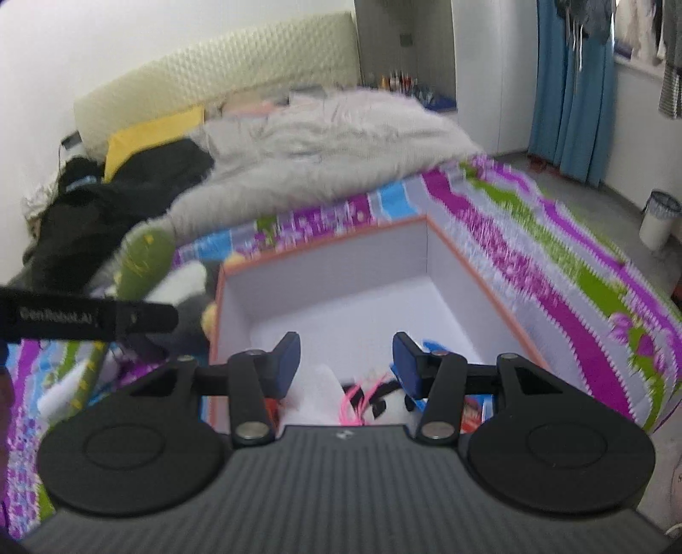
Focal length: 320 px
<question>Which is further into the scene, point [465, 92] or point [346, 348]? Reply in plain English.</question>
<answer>It's point [465, 92].</answer>
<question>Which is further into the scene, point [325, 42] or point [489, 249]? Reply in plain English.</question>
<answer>It's point [325, 42].</answer>
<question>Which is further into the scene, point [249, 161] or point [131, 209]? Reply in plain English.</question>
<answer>It's point [249, 161].</answer>
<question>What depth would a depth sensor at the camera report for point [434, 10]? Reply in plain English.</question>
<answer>Somewhere near 1337 millimeters.</answer>
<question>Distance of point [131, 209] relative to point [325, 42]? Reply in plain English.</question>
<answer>Best guess: 1554 millimeters.</answer>
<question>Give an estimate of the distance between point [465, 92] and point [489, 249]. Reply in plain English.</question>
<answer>approx 1505 millimeters</answer>
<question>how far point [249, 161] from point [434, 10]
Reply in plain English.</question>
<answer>I'd say 1520 millimeters.</answer>
